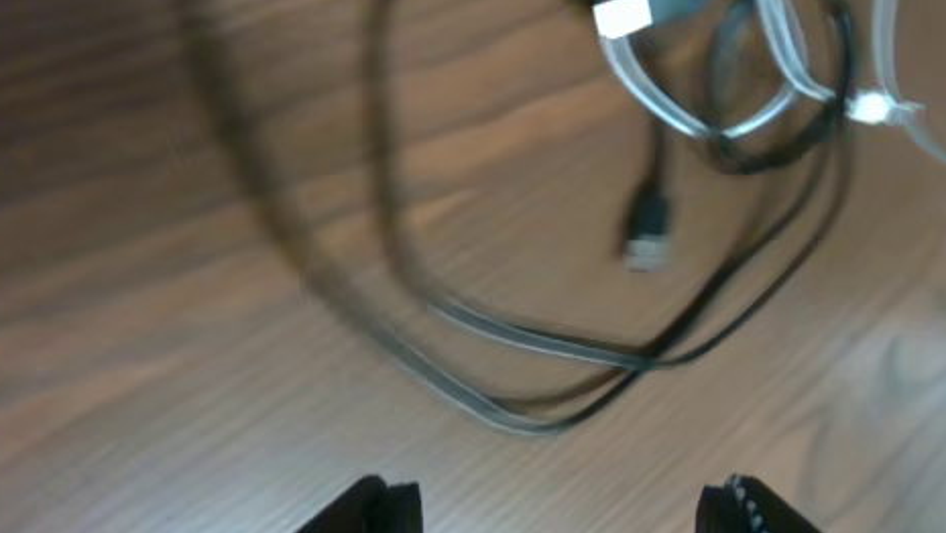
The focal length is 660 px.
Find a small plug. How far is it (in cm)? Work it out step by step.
Position in the image: (649, 208)
Edges: (645, 184), (645, 271)
Size in the image = 271 - 184 = 87 px
True size ~ 3.7 cm
Depth = focal length * true size / size in the image = 660 * 3.7 / 87 = 28.1 cm
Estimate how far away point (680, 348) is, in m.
0.284
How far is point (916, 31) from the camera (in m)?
0.405
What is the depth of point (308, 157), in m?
0.209
